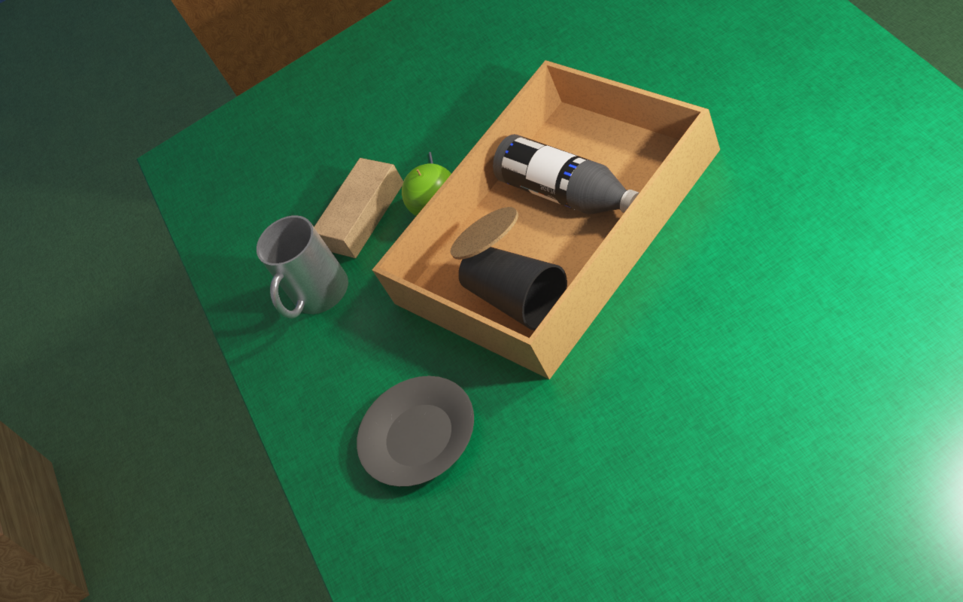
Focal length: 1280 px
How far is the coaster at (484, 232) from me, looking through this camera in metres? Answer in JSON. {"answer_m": 1.58}
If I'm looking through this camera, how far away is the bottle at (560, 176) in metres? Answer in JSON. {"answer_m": 1.60}
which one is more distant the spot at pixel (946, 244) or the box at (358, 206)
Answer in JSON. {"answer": "box at (358, 206)"}
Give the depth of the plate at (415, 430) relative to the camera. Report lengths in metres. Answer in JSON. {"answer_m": 1.53}
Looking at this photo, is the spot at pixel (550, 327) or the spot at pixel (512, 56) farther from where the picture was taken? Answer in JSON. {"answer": "spot at pixel (512, 56)"}
